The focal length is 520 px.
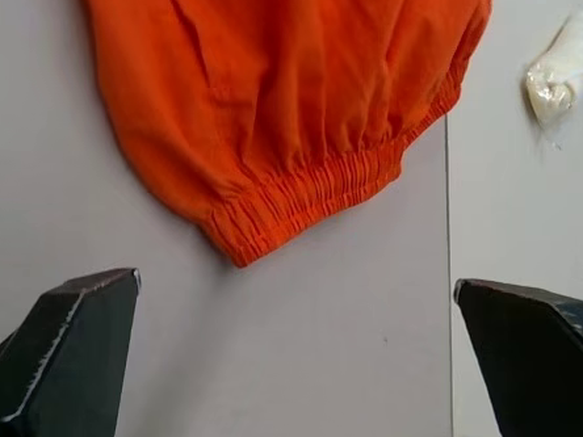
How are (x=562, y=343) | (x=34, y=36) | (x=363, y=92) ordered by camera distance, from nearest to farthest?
(x=562, y=343) < (x=34, y=36) < (x=363, y=92)

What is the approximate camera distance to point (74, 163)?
17.3 cm

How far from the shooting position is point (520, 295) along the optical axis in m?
0.082

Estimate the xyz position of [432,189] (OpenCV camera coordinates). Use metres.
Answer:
(0.092, -0.019, 0.347)

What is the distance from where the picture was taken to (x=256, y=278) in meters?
0.228

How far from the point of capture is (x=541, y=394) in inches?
2.98

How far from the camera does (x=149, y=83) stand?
0.180 meters

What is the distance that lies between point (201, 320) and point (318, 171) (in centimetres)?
8.5

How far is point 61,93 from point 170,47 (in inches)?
1.66

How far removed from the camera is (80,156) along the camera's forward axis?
0.574 ft

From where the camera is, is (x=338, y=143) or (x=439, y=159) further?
(x=439, y=159)

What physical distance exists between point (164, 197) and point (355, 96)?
95mm

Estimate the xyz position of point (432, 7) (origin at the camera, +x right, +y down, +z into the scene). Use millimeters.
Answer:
(65, -98, 252)

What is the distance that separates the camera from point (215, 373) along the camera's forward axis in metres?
0.206

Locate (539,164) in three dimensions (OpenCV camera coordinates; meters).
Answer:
(0.225, -0.048, 0.489)

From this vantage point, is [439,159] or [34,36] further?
[439,159]

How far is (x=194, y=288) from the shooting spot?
0.668ft

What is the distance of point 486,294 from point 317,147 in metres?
0.148

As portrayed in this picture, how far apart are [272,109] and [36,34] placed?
0.089 metres

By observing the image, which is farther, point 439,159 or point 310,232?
point 439,159

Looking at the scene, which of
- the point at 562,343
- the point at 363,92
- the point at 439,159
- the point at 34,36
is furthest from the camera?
the point at 439,159

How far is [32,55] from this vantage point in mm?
166

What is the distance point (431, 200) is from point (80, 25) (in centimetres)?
23.9
